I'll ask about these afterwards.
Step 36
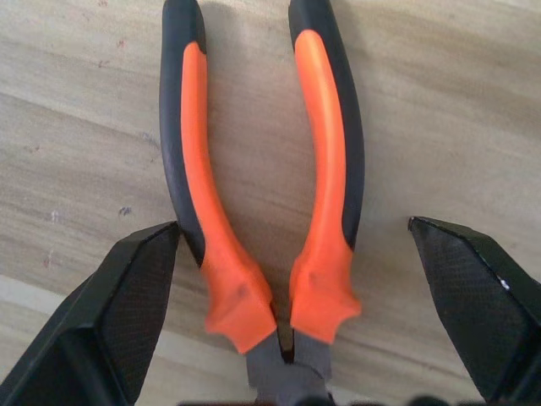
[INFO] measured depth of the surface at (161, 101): 9 centimeters.
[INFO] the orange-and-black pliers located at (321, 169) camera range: 9 centimeters.
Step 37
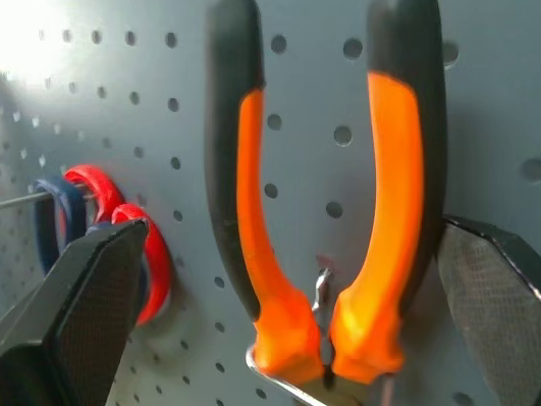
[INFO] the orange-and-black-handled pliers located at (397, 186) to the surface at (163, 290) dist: 14 centimeters.
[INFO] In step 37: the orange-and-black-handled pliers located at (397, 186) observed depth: 9 centimeters.
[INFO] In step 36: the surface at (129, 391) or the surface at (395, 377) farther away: The surface at (395, 377).
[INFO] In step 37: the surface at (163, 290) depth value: 19 centimeters.
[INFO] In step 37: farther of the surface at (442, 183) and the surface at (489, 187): The surface at (489, 187).
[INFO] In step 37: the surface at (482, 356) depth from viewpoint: 8 centimeters.
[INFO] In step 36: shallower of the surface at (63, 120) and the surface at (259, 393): The surface at (259, 393).
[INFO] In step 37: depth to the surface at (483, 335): 8 centimeters.
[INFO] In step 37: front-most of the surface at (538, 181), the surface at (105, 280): The surface at (105, 280).
